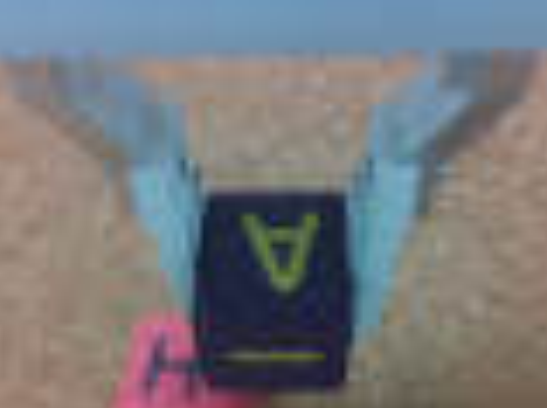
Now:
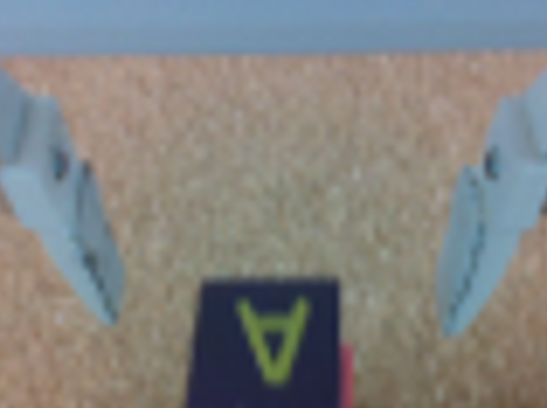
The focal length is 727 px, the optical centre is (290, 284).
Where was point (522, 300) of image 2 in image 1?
[426, 281]
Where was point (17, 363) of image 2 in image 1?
out of view
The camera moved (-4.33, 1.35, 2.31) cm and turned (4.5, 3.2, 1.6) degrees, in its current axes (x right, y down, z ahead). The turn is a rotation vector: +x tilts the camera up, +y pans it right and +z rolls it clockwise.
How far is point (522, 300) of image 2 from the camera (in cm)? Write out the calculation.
Match in image 1: (426, 281)
Lens distortion: small
Corrected for the turn = (426, 281) rotated by (-4.5, -3.2, -1.6) degrees = (385, 335)
Shift in x = 385 − 522 = -137 px
Pixels from centre = 385 − 290 = 95 px
Depth = (focal length × move right − pixels from centre × move ahead) / shift = (727 × (-4.33) − 95 × 2.31) / (-137) = (-3147.91 − 219.45) / (-137) = -3367.36 / (-137) = 24.6 cm
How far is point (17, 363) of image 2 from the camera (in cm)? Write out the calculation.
Match in image 1: out of view, so can't triangulate
Depth by eye ≈ 24.9 cm
